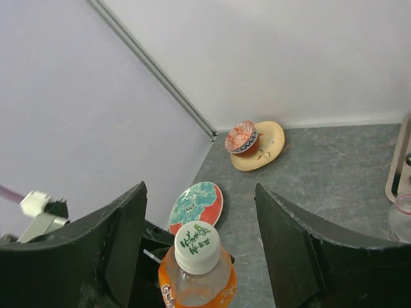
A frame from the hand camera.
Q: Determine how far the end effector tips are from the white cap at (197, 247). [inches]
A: 1.4 in
